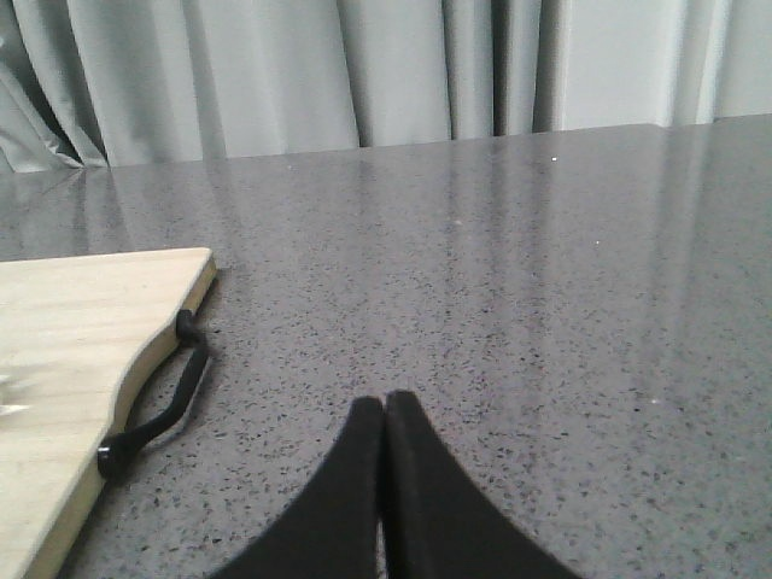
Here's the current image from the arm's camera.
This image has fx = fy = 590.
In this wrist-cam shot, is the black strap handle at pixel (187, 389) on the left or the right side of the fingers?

With the gripper as reference, the black strap handle at pixel (187, 389) sits to the left.

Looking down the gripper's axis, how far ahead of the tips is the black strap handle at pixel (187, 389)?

The approach-axis offset between the TCP and the black strap handle at pixel (187, 389) is 12.6 cm.

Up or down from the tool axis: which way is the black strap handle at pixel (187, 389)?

To aim directly at the black strap handle at pixel (187, 389), the end effector must shift, in its own frame, down.

